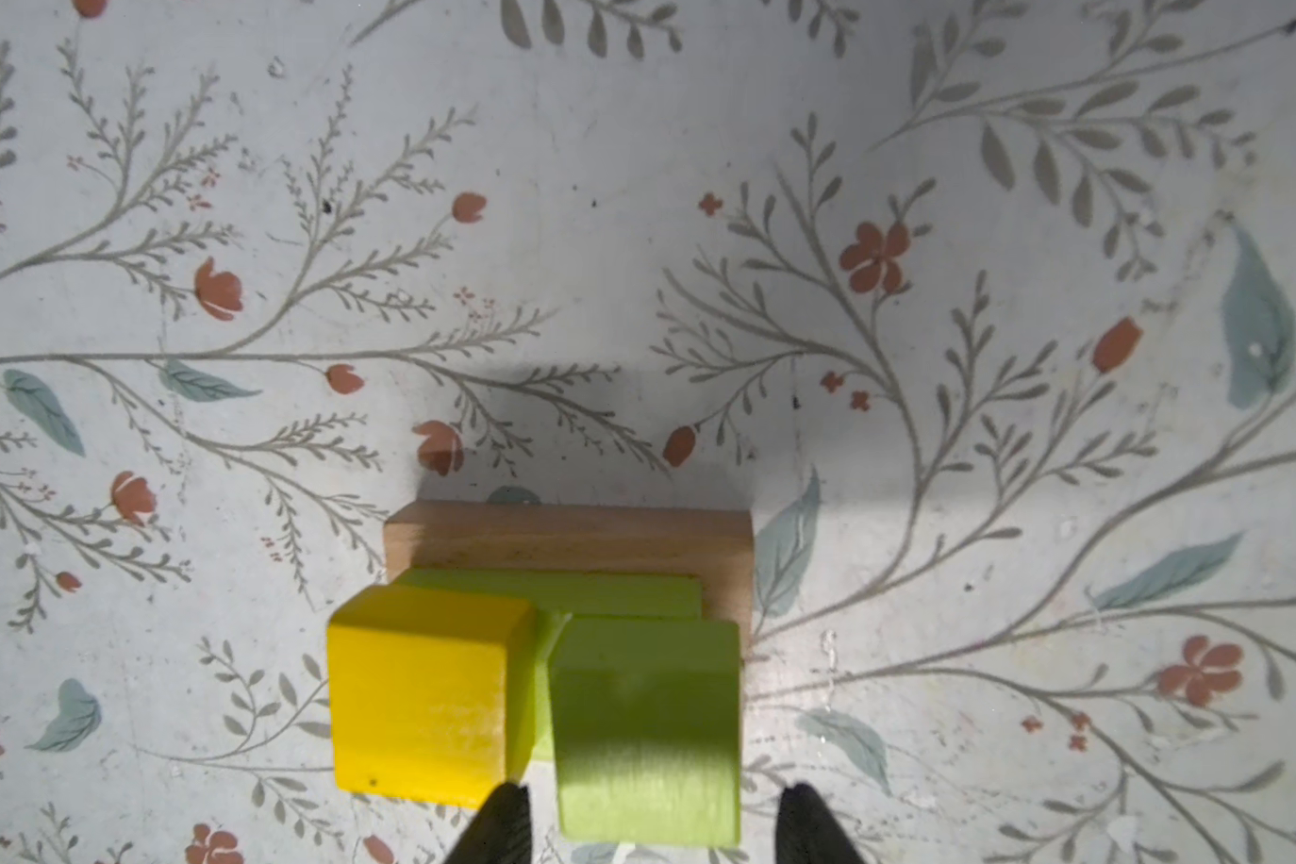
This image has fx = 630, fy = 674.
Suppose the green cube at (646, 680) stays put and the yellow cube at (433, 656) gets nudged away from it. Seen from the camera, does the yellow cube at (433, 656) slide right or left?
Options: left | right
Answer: left
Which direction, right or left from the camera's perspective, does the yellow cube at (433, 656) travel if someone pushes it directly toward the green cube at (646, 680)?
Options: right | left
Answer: right
